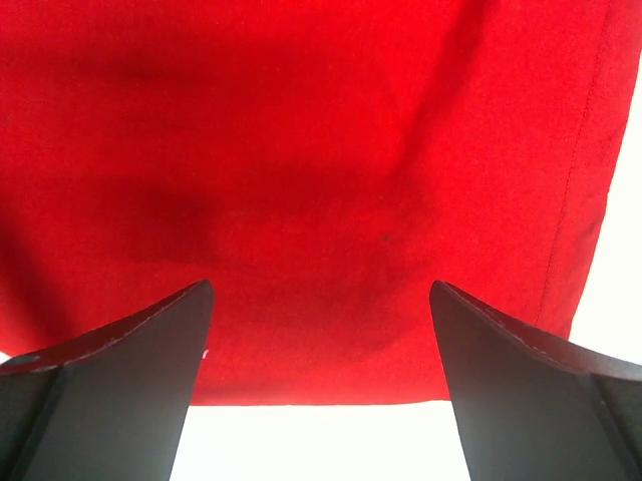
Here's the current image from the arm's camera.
Question: Depth of the surface at x=287, y=407 from the viewer in millimeters? No need to be exact.
Answer: 190 millimeters

Question: Depth of the surface at x=238, y=330 from the viewer in millimeters? No need to be exact.
Answer: 174 millimeters

Question: Depth of the surface at x=136, y=175 from the viewer in millimeters? No need to be exact.
Answer: 149 millimeters

Question: Depth of the surface at x=593, y=150 from the viewer in millimeters? No need to be exact.
Answer: 184 millimeters

Question: Depth of the surface at x=84, y=165 from the viewer in millimeters? No need to be exact.
Answer: 144 millimeters

Question: Depth of the surface at x=441, y=429 from the viewer in millimeters? No need to be exact.
Answer: 213 millimeters

Question: At what distance from the camera does the surface at x=546, y=34 appear in millimeters? No need to be exact.
Answer: 164 millimeters

Question: how far is it the surface at x=136, y=175 to the surface at x=84, y=165
Report lengths in millimeters. No need to be exact.
Answer: 18 millimeters

